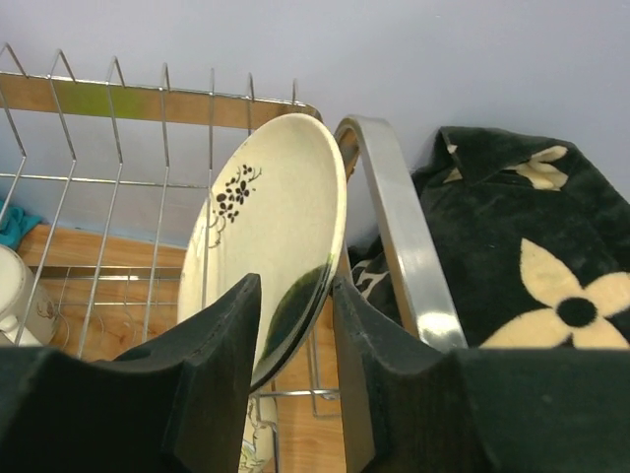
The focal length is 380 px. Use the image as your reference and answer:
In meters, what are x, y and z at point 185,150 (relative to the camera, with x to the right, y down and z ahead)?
(-0.154, -0.102, 0.466)

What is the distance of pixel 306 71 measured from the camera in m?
0.372

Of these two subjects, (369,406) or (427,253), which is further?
(427,253)

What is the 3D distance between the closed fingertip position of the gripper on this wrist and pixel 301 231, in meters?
0.047

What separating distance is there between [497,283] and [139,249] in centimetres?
50.0

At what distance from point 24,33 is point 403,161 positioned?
1.260 feet

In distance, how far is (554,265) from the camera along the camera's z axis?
1.224ft

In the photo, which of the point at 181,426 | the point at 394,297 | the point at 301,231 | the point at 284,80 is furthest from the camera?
the point at 394,297

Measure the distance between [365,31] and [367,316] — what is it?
0.315 metres

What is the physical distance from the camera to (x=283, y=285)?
0.621 ft

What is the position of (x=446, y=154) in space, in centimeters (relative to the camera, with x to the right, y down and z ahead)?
(14.7, -8.7, 41.9)

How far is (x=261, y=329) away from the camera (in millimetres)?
187

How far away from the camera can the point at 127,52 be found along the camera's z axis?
1.197 feet

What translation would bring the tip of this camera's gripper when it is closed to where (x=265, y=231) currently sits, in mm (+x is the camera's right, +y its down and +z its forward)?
(-21, -21, 74)

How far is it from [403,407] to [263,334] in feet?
0.457

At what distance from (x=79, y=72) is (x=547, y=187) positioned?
50.4 centimetres

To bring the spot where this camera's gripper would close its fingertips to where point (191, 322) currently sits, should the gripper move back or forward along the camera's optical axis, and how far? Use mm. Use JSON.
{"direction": "back", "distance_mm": 54}

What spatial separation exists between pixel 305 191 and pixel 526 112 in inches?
12.58

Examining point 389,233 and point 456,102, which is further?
point 456,102

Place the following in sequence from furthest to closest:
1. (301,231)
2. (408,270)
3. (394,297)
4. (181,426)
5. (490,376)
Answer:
1. (394,297)
2. (301,231)
3. (408,270)
4. (181,426)
5. (490,376)

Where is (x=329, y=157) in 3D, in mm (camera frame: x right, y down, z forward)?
(8, -34, 172)

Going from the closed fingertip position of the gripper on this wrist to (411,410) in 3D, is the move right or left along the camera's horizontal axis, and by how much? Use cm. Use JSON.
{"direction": "right", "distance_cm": 1.9}

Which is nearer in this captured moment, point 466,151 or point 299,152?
point 299,152

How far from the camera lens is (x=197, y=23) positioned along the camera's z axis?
34.0cm

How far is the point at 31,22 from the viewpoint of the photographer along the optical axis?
1.135 feet

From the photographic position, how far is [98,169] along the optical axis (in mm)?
499

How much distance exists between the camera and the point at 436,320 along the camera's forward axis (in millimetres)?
147
